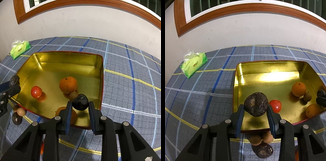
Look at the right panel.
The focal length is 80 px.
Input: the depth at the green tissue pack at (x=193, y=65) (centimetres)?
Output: 25.5
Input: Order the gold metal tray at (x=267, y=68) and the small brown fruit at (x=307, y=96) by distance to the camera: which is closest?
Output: small brown fruit
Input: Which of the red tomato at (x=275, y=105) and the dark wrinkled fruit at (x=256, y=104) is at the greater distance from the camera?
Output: red tomato
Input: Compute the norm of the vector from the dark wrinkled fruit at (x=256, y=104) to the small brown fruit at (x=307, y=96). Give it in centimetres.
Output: 14.8
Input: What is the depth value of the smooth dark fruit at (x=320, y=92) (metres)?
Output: 0.135
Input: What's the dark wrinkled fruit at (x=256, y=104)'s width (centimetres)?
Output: 3.6
